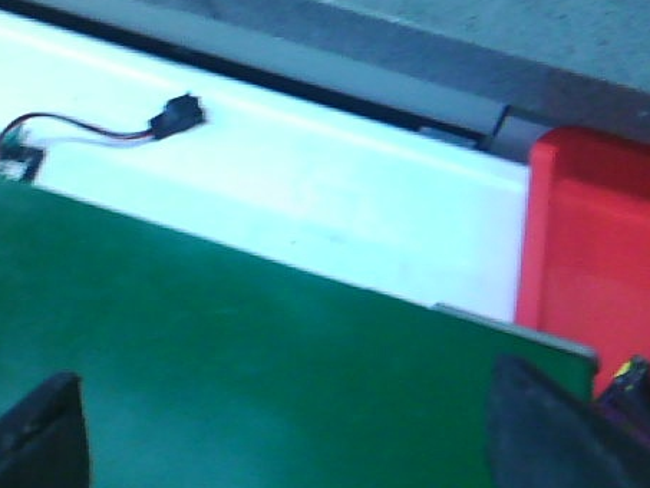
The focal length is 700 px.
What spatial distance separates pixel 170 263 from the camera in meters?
0.337

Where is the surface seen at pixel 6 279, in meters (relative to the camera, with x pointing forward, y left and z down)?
(0.322, 0.148, 0.016)

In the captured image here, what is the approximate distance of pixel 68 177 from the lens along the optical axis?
1.429ft

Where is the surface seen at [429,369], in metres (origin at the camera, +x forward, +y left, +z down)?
(0.326, -0.047, 0.057)

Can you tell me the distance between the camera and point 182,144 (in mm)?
463

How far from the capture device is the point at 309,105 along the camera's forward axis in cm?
49.6

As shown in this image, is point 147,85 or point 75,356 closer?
point 75,356

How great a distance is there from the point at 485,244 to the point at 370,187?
81mm

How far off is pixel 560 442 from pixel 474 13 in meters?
0.374

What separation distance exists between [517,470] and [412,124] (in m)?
0.416

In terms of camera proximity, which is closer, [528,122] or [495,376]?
[495,376]

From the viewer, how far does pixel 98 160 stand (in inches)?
17.58

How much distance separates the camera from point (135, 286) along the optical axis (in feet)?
1.078

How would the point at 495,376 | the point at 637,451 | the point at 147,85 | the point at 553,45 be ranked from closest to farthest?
the point at 637,451 < the point at 495,376 < the point at 553,45 < the point at 147,85

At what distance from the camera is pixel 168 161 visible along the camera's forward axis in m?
0.454

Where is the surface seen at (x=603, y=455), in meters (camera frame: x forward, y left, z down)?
(0.085, -0.032, 0.024)

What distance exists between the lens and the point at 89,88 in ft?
1.568

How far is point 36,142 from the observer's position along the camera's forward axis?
0.446m

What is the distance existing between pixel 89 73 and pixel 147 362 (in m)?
0.260

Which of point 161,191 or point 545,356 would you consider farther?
point 161,191

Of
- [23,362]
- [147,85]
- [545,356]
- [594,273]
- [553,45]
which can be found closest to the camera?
[23,362]

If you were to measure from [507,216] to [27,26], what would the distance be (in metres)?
0.363

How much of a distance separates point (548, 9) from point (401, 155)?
12.5cm
